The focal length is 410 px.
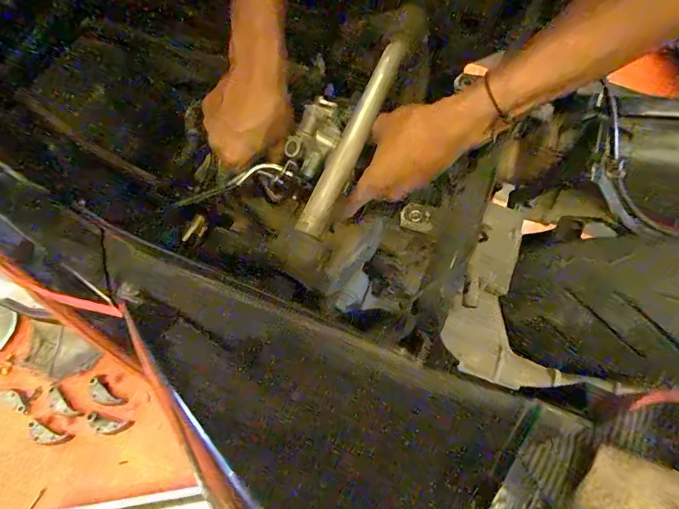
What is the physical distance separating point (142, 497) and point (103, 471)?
0.329ft

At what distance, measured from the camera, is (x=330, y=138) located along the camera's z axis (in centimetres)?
39.7

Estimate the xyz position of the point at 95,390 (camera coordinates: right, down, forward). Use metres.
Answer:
(-0.510, 0.285, 0.853)

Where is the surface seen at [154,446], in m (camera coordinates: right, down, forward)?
(-0.374, 0.388, 0.824)

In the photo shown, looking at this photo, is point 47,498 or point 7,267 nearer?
point 7,267

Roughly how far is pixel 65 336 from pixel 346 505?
0.849 metres

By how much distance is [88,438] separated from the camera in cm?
83.4

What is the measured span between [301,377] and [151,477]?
0.756 meters

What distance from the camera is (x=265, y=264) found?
0.873 feet

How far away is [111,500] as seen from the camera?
785 millimetres

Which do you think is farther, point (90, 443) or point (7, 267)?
point (90, 443)

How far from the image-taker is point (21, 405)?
85.1cm

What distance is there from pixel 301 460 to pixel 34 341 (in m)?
0.937

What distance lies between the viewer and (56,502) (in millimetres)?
783

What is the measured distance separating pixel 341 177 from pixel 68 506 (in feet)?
2.848

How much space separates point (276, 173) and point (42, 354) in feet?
2.568

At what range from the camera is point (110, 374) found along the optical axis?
34.28 inches

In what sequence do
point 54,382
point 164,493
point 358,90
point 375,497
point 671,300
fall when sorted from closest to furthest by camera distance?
point 375,497 → point 358,90 → point 671,300 → point 164,493 → point 54,382

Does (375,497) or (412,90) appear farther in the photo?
(412,90)

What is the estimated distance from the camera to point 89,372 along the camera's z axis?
0.876 metres

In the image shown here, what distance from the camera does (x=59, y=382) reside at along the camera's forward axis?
0.867m

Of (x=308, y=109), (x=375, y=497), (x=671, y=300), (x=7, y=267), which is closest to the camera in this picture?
(x=375, y=497)

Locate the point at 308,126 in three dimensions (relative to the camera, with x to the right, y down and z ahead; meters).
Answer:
(-0.029, -0.122, 0.388)
